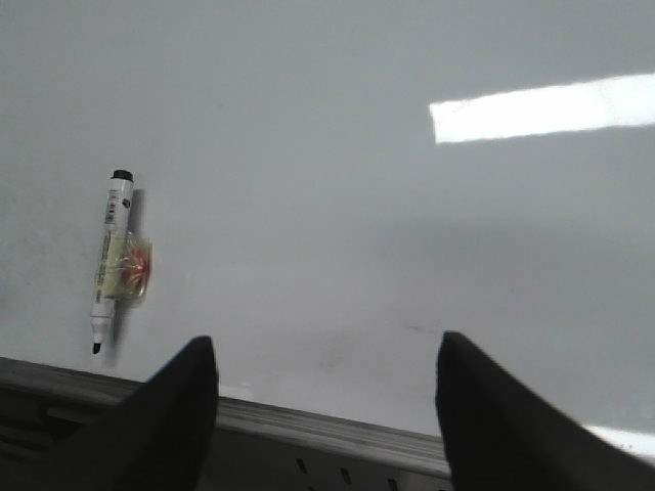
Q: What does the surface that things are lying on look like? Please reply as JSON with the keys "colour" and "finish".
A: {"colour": "white or pale grey", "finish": "smooth and glossy"}
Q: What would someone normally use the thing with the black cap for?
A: It is a marker pen, normally used for writing or drawing.
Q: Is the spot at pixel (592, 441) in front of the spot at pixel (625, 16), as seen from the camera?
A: Yes
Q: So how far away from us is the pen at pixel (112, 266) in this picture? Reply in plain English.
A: Maybe 35.9 centimeters.
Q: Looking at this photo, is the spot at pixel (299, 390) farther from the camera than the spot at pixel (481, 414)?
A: Yes
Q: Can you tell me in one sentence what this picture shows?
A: A white marker pen with a black cap and a small clear-wrapped reddish item lie on a pale, glossy surface, with two dark gripper fingers at the bottom of the view.
